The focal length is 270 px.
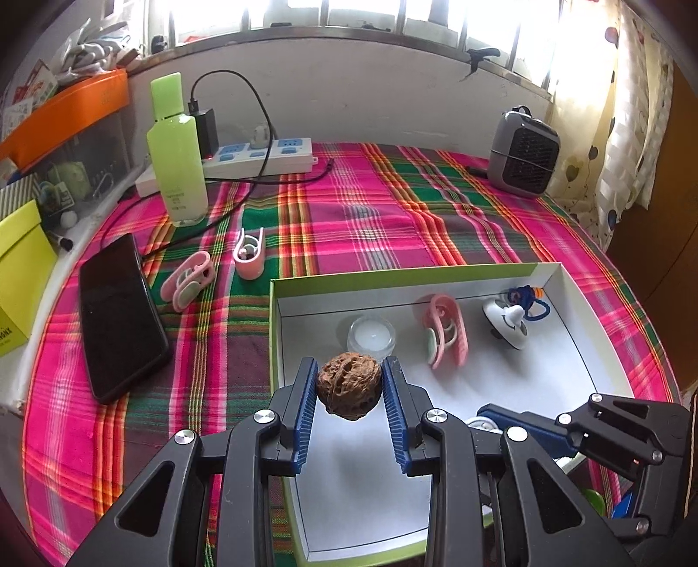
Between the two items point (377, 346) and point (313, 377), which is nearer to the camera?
point (313, 377)

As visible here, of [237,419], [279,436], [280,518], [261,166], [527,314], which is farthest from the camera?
[261,166]

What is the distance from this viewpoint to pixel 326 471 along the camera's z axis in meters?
0.114

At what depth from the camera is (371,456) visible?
12.0cm

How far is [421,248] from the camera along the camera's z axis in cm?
22.9

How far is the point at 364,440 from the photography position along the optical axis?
0.126m

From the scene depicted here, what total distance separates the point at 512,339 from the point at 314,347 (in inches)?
5.07

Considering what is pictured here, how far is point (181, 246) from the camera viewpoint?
8.31 inches

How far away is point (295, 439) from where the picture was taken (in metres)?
0.071

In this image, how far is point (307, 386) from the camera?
0.099 meters

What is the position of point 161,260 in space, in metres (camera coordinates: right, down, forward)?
(-0.168, -0.032, 0.198)

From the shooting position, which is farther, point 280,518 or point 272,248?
point 272,248

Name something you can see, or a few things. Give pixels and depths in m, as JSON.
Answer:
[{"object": "tray", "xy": [436, 275], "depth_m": 0.167}, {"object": "walnut", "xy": [347, 385], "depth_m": 0.102}]

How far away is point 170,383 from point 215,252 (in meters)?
0.118

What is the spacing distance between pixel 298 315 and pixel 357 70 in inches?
18.20

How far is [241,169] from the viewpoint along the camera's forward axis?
0.286 metres

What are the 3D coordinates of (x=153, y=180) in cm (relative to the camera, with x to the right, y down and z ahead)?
(-26.2, -15.5, 26.6)

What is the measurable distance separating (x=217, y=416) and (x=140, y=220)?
26.5 cm
